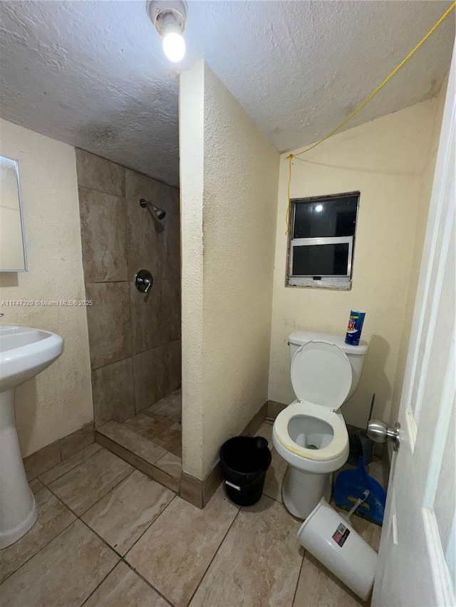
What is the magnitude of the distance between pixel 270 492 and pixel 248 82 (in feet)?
6.93

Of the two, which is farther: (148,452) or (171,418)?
(171,418)

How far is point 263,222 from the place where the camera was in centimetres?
157

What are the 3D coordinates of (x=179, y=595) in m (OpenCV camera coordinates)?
(-0.19, 1.13, 0.89)

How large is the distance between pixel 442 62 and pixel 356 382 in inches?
60.9

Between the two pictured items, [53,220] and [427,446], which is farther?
[53,220]

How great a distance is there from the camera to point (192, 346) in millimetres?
1130

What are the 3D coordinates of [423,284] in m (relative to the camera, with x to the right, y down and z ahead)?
(0.48, -0.05, 0.57)

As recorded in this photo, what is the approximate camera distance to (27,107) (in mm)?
1089

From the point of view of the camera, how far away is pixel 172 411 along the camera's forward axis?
78.9 inches

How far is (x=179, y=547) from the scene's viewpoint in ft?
3.43

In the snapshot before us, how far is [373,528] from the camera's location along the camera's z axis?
113 centimetres

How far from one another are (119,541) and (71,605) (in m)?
0.22

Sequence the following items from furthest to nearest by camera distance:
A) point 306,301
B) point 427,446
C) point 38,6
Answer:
point 306,301
point 38,6
point 427,446

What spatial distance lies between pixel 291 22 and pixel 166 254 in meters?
1.62

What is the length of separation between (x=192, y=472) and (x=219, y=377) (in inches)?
20.5

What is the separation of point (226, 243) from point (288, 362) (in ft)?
3.77

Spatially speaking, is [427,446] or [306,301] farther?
[306,301]

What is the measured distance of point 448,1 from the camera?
0.73 meters

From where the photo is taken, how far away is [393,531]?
56cm

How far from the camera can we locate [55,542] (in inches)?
41.7

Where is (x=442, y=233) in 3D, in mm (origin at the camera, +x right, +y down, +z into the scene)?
(436, -142, 470)

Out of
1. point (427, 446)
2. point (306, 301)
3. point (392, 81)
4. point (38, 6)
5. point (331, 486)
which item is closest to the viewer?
point (427, 446)
